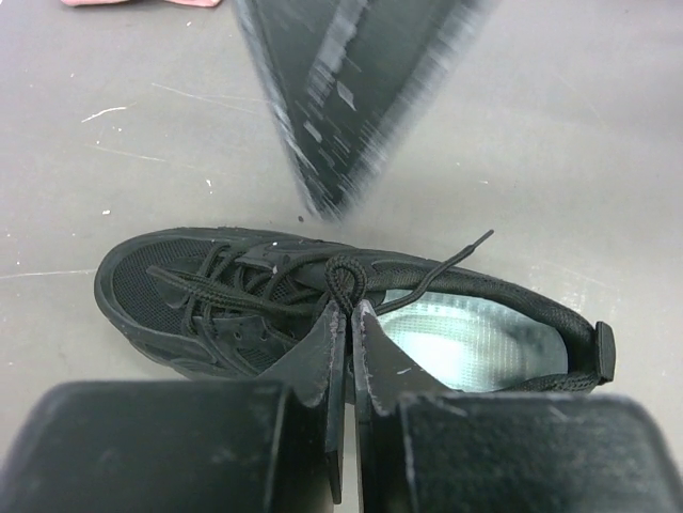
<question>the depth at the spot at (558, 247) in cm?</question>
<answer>28.2 cm</answer>
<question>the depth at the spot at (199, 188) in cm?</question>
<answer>32.9 cm</answer>
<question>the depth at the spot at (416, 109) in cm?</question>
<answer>33.6 cm</answer>
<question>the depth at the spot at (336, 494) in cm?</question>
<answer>8.1 cm</answer>
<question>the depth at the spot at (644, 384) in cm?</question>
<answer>24.6 cm</answer>
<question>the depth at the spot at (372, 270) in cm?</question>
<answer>18.1 cm</answer>
